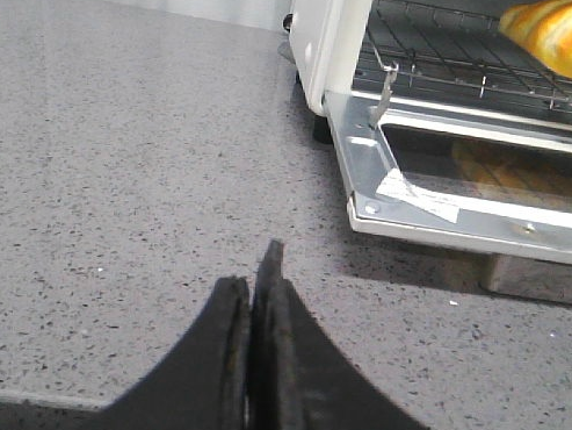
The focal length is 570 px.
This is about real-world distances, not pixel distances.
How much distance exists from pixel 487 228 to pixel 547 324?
0.165ft

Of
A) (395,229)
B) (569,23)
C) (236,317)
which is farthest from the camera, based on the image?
(569,23)

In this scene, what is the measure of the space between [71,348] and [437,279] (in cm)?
17.2

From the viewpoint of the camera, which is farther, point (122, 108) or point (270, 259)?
point (122, 108)

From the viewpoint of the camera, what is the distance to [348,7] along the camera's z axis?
1.195 feet

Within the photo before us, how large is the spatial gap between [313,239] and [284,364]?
21.1 centimetres

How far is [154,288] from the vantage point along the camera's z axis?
0.774ft

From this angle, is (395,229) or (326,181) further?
(326,181)

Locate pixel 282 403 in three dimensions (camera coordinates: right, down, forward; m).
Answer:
(-0.001, 0.025, 0.076)

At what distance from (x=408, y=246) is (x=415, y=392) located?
0.344ft

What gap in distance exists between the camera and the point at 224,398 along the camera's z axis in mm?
73

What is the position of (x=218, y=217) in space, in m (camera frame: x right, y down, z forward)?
(-0.035, 0.002, 0.296)

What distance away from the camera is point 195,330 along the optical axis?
0.095 m

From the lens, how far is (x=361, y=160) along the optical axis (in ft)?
1.012

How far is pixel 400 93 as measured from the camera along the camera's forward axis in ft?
1.364

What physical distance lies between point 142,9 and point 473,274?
0.584 meters

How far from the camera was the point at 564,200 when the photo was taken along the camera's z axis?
401mm

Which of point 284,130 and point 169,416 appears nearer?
point 169,416

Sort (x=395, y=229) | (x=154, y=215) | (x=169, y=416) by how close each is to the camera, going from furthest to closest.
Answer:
1. (x=154, y=215)
2. (x=395, y=229)
3. (x=169, y=416)

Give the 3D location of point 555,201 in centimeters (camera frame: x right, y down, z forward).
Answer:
(18.1, -0.9, 39.6)

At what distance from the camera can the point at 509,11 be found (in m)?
0.444

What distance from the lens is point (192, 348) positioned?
88 mm

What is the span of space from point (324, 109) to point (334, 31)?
51 mm
